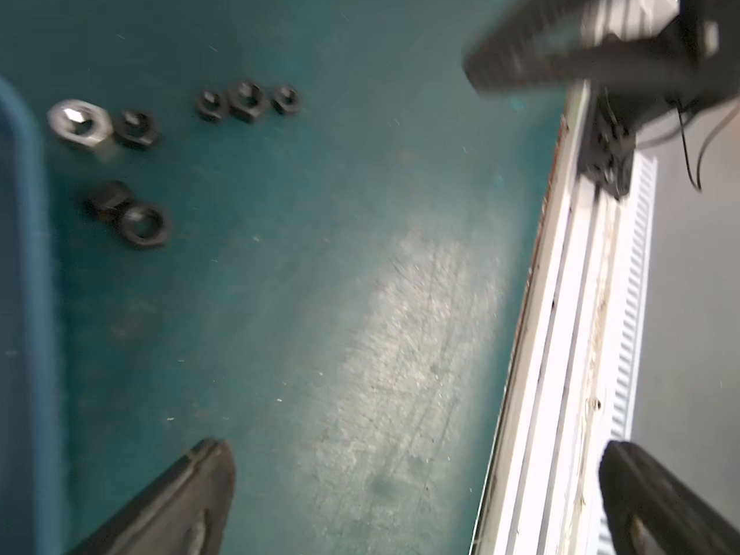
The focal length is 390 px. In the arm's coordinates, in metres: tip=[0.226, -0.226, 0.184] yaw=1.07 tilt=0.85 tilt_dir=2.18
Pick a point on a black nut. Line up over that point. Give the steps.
Black nut: at (246, 98)
Spot straight below the gripper: (293, 398)
Offset right in the image ≈ -0.046 m
Offset up in the image ≈ 0.180 m
Image right, in the arm's axes = (cos(yaw), sin(yaw)) = (cos(1.07), sin(1.07)) = (0.480, 0.877)
Image up, in the arm's axes = (-sin(yaw), cos(yaw)) = (-0.877, 0.480)
Move = offset right · image right + offset up · image up = -0.046 · (0.480, 0.877) + 0.180 · (-0.877, 0.480) = (-0.180, 0.046) m
Target = tip + move = (0.226, -0.226) + (-0.180, 0.046) = (0.046, -0.180) m
Length of the move = √((-0.180)² + 0.046²) = 0.186 m
Lined up already (within 0.02 m)? 0.186 ≥ 0.02, so no
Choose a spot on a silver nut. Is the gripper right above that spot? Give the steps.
Silver nut: at (79, 119)
Spot straight below the gripper: (293, 398)
Offset right in the image ≈ -0.129 m
Offset up in the image ≈ 0.144 m
Image right, in the arm's axes = (cos(yaw), sin(yaw)) = (cos(1.07), sin(1.07)) = (0.480, 0.877)
Image up, in the arm's axes = (-sin(yaw), cos(yaw)) = (-0.877, 0.480)
Move = offset right · image right + offset up · image up = -0.129 · (0.480, 0.877) + 0.144 · (-0.877, 0.480) = (-0.188, -0.044) m
Target = tip + move = (0.226, -0.226) + (-0.188, -0.044) = (0.038, -0.270) m
Length of the move = √((-0.188)² + (-0.044)²) = 0.193 m
Lined up (within 0.02 m)? 0.193 ≥ 0.02, so no
